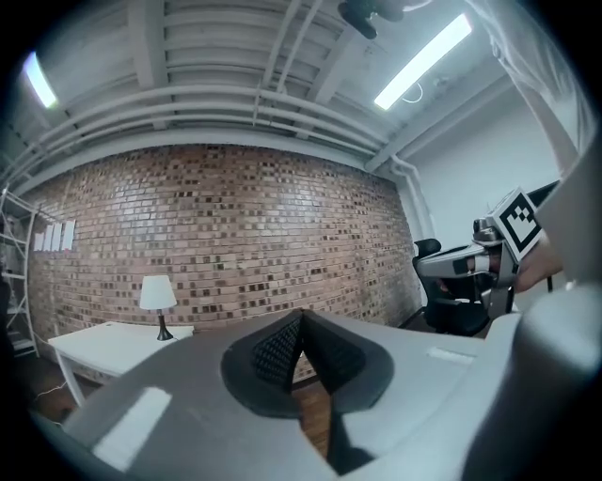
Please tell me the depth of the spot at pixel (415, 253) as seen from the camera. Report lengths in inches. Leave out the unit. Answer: 79.7
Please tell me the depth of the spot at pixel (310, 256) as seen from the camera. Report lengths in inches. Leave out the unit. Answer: 49.9
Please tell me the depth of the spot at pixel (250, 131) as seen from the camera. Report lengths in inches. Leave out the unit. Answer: 52.7
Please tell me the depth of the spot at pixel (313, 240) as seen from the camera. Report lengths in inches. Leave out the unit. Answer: 51.9
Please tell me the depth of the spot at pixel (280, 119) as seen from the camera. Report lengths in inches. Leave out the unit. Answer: 52.7
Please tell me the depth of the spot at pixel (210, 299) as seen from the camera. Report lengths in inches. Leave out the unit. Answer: 34.6
